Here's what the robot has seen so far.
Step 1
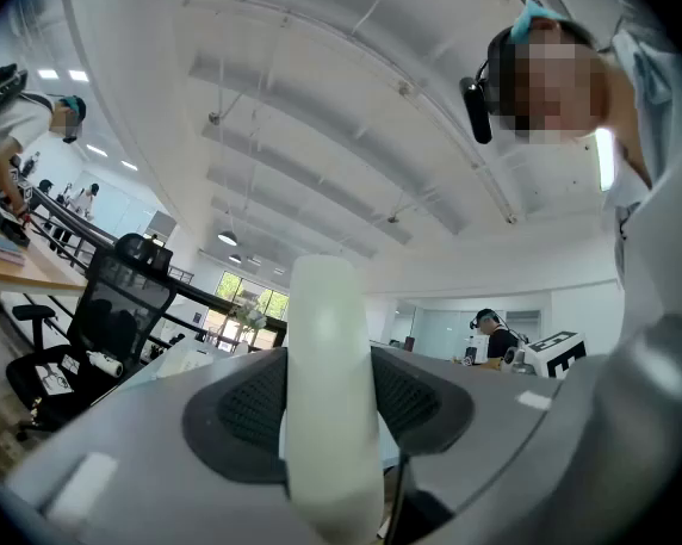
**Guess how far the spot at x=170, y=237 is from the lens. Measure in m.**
around 3.65 metres

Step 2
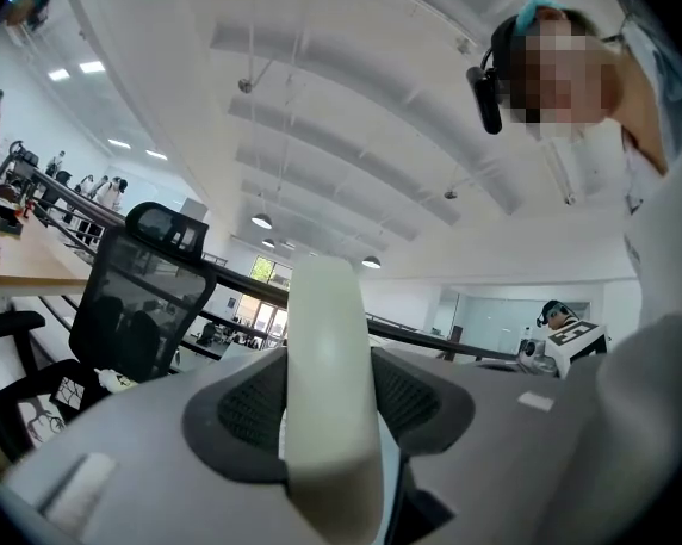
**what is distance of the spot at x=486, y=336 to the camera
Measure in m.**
around 3.93 metres

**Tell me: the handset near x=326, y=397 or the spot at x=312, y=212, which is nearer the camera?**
the handset near x=326, y=397

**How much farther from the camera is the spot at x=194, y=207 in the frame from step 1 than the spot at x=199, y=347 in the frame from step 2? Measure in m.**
3.30 metres

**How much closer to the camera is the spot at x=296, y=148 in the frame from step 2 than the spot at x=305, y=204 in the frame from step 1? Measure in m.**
1.06 metres

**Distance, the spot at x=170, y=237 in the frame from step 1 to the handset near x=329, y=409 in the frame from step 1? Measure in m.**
around 5.89 metres

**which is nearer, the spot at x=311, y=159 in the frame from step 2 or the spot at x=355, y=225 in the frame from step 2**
the spot at x=311, y=159 in the frame from step 2

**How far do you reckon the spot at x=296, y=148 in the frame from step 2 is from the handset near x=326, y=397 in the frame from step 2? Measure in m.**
around 4.16 metres

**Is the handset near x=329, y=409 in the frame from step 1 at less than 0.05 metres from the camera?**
no

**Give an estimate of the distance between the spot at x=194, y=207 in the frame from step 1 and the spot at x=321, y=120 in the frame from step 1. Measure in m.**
around 4.30 metres

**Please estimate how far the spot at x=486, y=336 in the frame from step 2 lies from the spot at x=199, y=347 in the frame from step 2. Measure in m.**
around 5.62 metres

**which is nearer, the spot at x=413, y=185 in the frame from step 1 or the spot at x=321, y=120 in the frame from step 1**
the spot at x=321, y=120 in the frame from step 1

